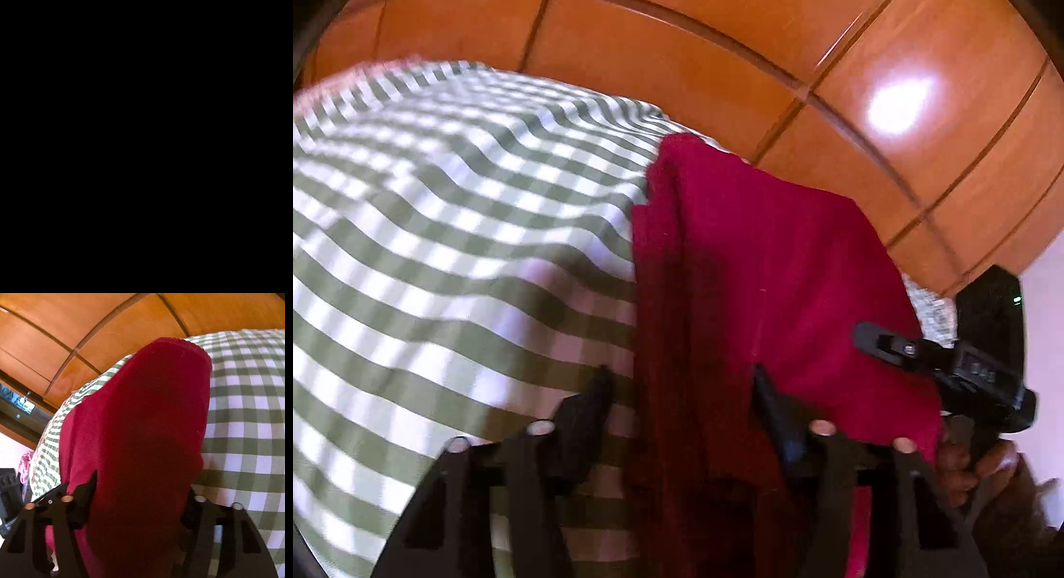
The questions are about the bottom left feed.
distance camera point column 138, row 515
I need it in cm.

7.3 cm

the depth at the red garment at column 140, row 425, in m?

0.086 m

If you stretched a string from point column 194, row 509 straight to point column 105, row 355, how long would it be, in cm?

52.4 cm

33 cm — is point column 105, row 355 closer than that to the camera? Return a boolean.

false

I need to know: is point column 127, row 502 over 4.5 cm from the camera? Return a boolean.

true

